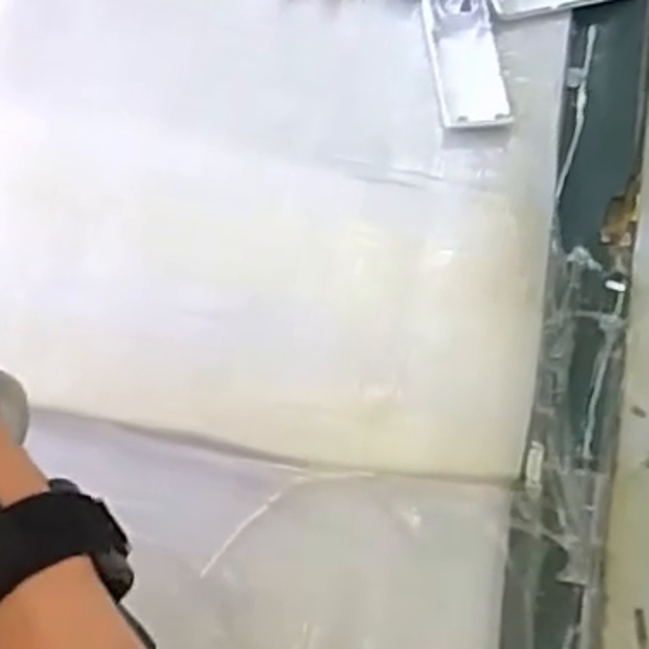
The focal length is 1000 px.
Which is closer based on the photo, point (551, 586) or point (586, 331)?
point (551, 586)

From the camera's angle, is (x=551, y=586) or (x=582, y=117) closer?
(x=551, y=586)

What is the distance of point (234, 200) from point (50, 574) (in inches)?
12.75

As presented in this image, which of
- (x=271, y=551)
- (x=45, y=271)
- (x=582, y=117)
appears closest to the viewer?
(x=271, y=551)

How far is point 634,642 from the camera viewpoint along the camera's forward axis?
0.49 m

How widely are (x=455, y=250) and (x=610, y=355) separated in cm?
9.9

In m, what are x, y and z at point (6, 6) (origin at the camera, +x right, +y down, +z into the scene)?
(-0.198, -0.198, 0.601)

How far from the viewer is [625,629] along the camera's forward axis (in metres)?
0.49

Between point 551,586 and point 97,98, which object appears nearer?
point 551,586

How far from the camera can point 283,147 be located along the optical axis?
0.58 m

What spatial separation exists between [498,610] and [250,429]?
145mm

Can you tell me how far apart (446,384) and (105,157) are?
0.23 meters

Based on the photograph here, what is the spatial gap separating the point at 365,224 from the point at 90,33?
213 mm

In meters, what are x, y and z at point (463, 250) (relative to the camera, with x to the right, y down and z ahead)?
(0.076, -0.041, 0.551)

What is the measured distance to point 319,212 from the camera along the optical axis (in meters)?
0.56

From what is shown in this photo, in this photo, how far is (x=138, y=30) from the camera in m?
0.61

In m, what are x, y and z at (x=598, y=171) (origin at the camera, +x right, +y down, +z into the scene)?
(0.160, -0.090, 0.586)

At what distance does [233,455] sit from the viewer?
0.50m

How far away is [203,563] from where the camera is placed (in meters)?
0.48

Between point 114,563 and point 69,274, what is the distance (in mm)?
273

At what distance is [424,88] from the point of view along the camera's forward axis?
595mm

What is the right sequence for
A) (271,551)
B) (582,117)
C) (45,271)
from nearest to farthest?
(271,551), (45,271), (582,117)

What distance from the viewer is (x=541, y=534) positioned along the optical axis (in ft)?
1.65
